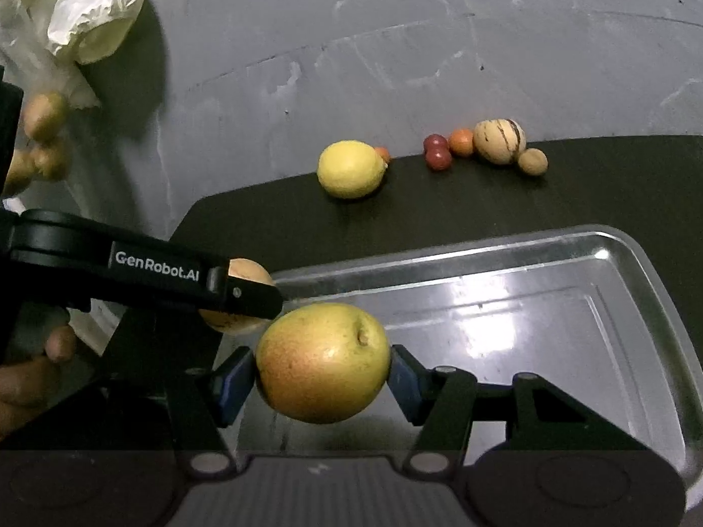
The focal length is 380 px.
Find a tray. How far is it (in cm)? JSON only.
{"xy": [575, 306], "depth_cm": 19.7}
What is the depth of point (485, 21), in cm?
26.7
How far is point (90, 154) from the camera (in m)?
0.451
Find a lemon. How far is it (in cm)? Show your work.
Pixel: (351, 169)
Opposite edges: (319, 156), (379, 183)
Size in the image = sqrt((379 - 319)^2 + (183 - 156)^2) = 66 px
Physical size ≈ 5.9 cm
Distance from the camera = focal length * physical size / size in the image = 380 * 5.9 / 66 = 34.0 cm
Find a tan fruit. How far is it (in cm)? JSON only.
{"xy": [323, 358], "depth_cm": 11.7}
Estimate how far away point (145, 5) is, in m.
0.295
